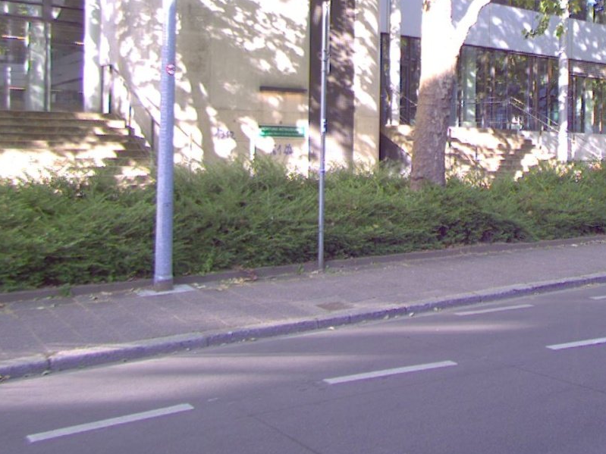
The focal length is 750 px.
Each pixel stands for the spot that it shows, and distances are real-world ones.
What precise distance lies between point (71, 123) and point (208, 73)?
3004mm

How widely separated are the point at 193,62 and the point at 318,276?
9.32 metres

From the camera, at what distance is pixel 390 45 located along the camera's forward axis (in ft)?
68.8

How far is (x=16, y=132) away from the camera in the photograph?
49.9 ft

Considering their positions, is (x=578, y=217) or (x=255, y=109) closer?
(x=578, y=217)

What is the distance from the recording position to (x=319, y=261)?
956cm

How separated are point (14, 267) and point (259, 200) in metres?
3.22

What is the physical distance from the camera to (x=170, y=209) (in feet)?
27.3

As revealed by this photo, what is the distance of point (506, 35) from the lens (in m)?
28.3

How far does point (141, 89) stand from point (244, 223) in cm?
855

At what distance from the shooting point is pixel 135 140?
56.3ft

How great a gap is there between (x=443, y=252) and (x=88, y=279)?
4.73 metres

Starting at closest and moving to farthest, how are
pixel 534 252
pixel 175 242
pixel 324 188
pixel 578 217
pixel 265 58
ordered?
pixel 175 242 → pixel 324 188 → pixel 534 252 → pixel 578 217 → pixel 265 58

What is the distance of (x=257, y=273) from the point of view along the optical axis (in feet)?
29.7

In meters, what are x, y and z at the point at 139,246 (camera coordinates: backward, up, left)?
(-8.72, -0.19, 1.75)

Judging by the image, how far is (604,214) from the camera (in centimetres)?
1257

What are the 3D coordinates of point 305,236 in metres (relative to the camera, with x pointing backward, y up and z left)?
(-9.55, -0.11, -0.05)

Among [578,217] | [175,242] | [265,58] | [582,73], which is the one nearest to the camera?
[175,242]

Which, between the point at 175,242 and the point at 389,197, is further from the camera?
the point at 389,197

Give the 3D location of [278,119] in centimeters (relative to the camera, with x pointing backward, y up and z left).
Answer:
(-1821, 248, 56)

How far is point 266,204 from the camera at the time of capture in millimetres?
9884

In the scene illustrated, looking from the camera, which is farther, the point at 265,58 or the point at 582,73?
the point at 582,73

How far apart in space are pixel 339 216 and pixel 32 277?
147 inches
